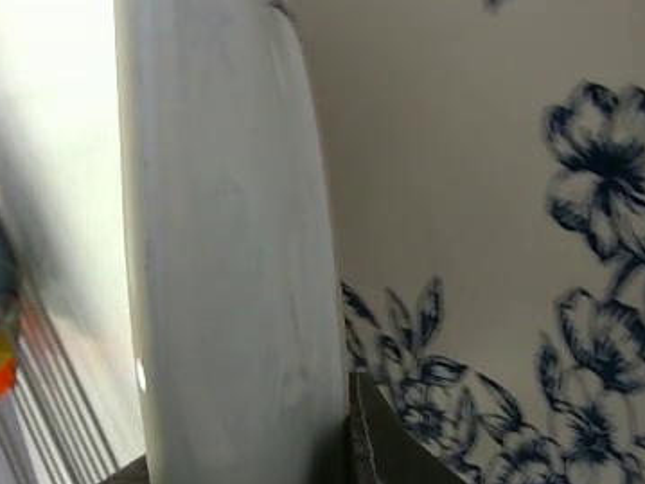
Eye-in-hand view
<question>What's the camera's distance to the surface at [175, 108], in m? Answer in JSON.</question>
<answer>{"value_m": 0.083}</answer>
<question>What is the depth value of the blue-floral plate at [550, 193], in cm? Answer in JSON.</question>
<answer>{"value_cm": 15.5}</answer>
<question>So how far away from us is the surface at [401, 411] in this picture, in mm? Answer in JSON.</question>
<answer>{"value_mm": 214}</answer>
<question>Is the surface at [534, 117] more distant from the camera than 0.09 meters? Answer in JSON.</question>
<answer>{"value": true}</answer>
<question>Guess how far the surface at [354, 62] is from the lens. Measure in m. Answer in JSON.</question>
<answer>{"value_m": 0.199}</answer>
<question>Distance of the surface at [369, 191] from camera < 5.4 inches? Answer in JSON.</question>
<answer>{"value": false}</answer>
